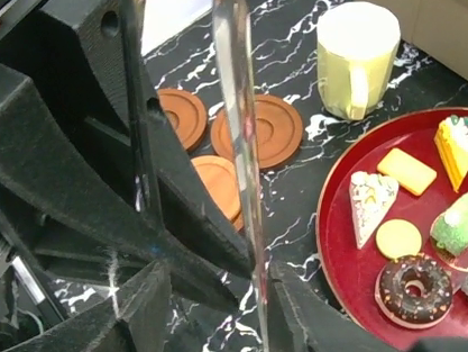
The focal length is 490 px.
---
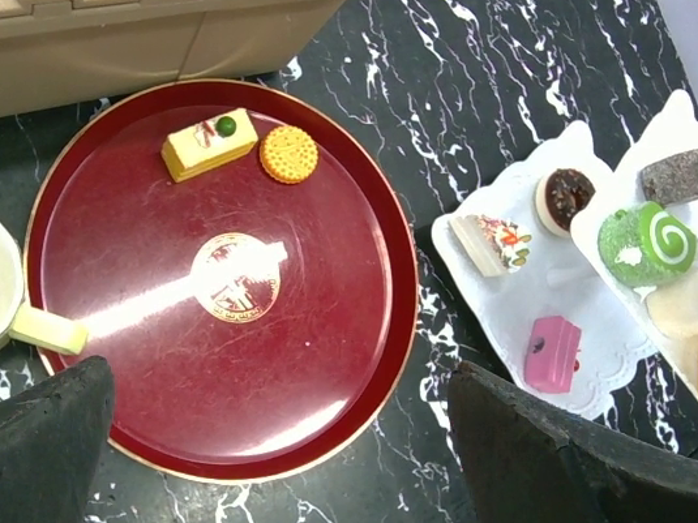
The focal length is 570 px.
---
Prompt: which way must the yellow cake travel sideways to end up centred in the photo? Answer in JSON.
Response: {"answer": "right"}

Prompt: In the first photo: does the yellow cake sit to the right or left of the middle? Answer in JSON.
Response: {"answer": "right"}

